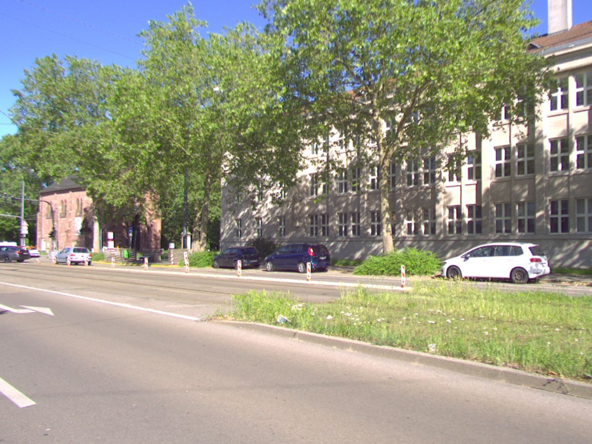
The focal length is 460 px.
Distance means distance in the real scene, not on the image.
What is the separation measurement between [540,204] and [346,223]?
16756mm

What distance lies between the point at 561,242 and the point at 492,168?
6168 millimetres

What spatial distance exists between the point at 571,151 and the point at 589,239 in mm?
4948

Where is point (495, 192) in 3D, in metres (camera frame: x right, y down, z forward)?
(12.66, -1.81, 28.34)

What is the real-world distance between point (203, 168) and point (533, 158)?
21466 mm

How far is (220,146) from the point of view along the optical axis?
3189 cm

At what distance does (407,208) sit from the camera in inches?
1295

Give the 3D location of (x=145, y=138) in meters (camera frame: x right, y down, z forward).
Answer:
(-9.69, -5.27, 30.72)

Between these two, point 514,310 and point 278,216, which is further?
point 278,216

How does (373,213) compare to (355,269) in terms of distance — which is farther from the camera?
(373,213)

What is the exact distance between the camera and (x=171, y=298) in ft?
38.6

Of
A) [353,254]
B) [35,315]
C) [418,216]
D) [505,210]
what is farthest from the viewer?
[353,254]

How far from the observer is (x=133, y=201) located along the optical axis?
55.1m

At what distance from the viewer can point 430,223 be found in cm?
3174

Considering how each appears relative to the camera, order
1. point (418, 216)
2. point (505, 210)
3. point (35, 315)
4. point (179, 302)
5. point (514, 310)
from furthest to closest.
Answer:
1. point (418, 216)
2. point (505, 210)
3. point (179, 302)
4. point (35, 315)
5. point (514, 310)

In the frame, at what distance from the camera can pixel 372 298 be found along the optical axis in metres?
10.2

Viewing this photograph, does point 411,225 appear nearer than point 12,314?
No

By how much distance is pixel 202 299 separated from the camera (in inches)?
450

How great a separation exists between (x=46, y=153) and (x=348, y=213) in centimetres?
2735

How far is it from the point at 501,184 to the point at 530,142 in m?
2.94

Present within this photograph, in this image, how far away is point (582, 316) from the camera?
23.7ft

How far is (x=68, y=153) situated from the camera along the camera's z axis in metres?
42.9

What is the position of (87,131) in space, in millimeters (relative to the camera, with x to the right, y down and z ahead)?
(-18518, -7889, 42827)
